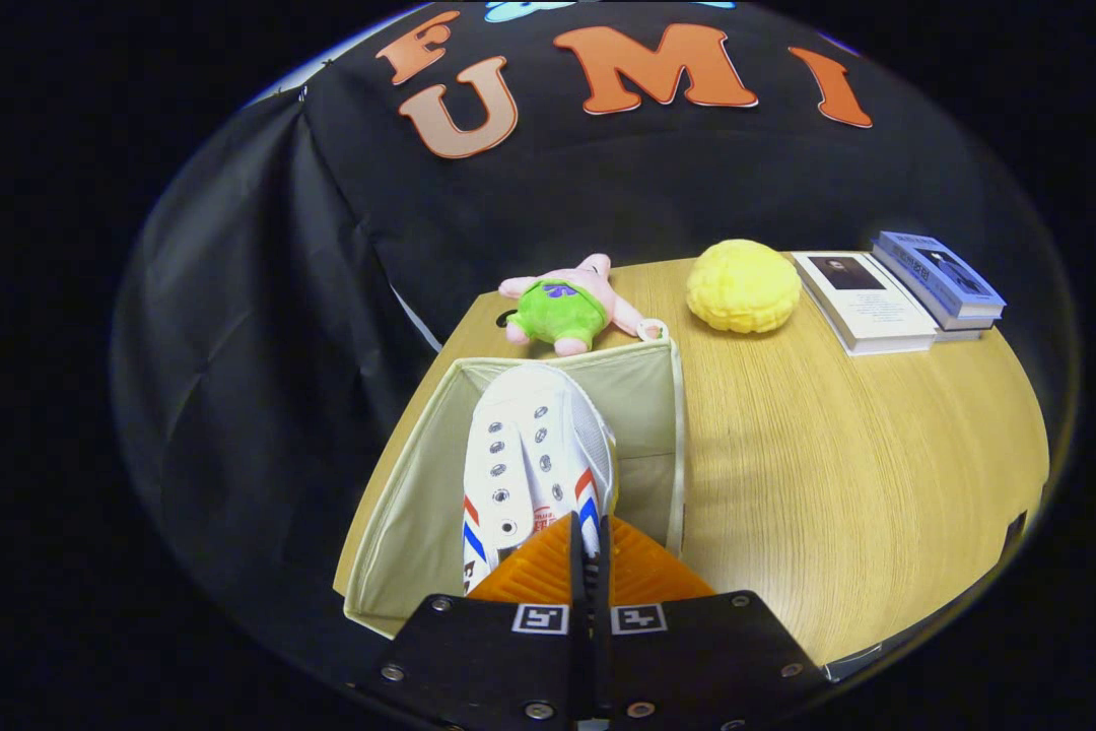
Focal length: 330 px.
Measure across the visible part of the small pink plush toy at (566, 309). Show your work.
Real size ≈ 16.4 cm
Endpoints: (507, 327), (617, 294)
Size in the image = √((617 - 507)² + (327 - 294)²) = 115 px
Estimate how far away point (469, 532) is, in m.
0.124
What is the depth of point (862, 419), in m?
0.278
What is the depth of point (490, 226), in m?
0.704
